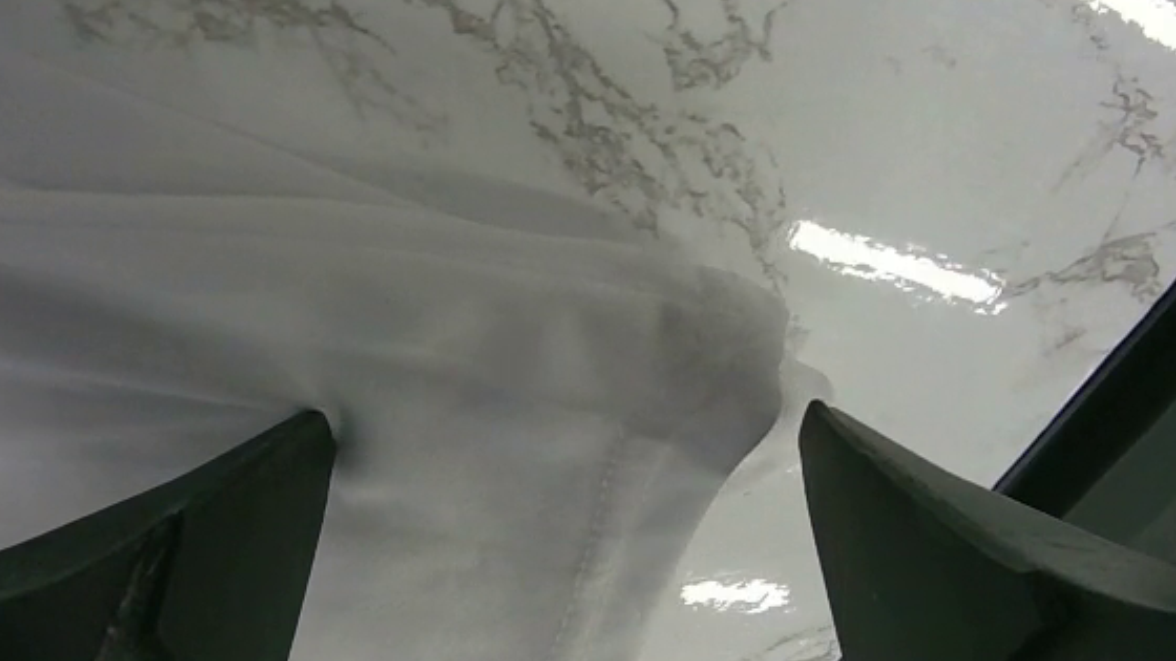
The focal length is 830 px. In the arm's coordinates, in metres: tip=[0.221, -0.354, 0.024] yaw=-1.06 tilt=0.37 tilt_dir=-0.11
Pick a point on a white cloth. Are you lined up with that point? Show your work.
White cloth: pixel (127, 280)
Spot straight below the gripper: (550, 395)
Offset right in the image ≈ -0.065 m
Offset up in the image ≈ 0.035 m
Image right, in the arm's axes = (cos(yaw), sin(yaw)) = (cos(-1.06), sin(-1.06)) = (0.489, -0.872)
Image up, in the arm's axes = (-sin(yaw), cos(yaw)) = (0.872, 0.489)
Move = offset right × image right + offset up × image up = -0.065 × (0.489, -0.872) + 0.035 × (0.872, 0.489) = (-0.001, 0.074) m
New position = tip + move = (0.221, -0.354) + (-0.001, 0.074) = (0.220, -0.280) m
Length of the move = √((-0.001)² + 0.074²) = 0.074 m
Lined up (within 0.02 m)? 0.074 ≥ 0.02, so no
